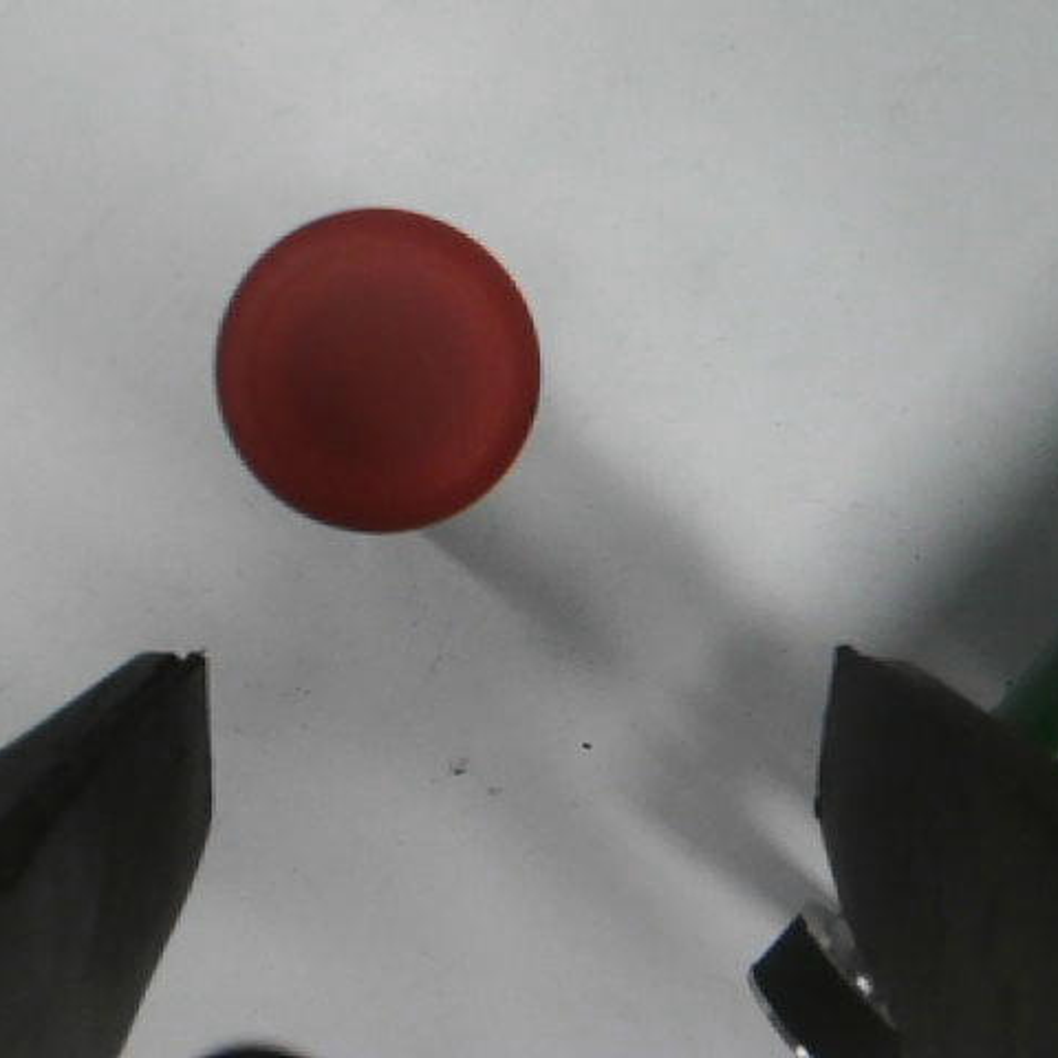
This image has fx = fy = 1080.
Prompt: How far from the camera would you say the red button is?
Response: roughly 13 centimeters

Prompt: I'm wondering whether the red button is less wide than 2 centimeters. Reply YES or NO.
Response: NO

